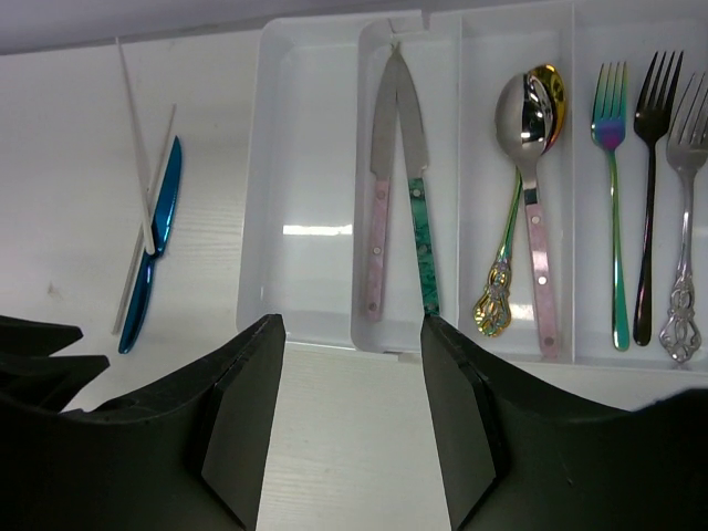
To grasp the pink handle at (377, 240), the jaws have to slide right.
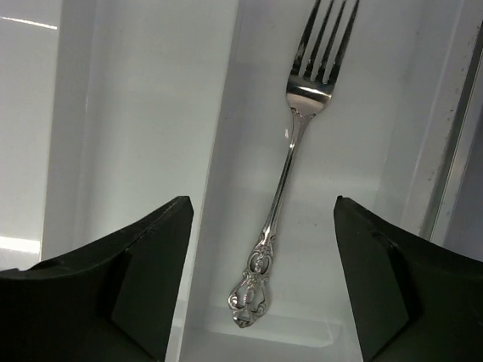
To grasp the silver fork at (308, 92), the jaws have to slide right.
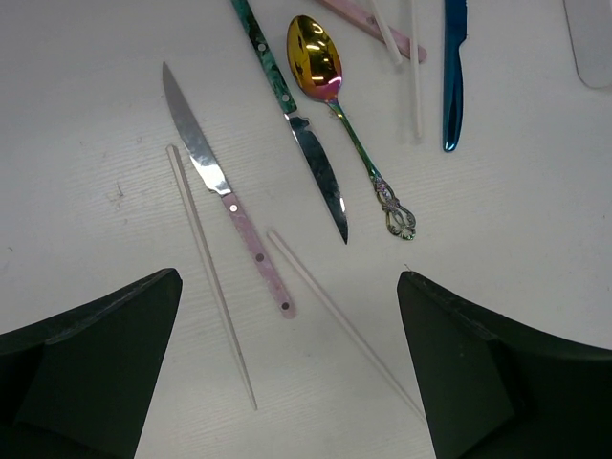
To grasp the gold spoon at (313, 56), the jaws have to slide right.
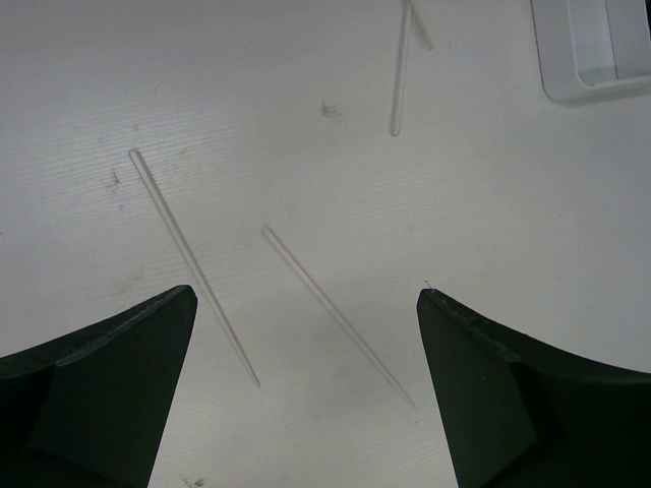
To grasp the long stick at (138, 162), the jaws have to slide left.
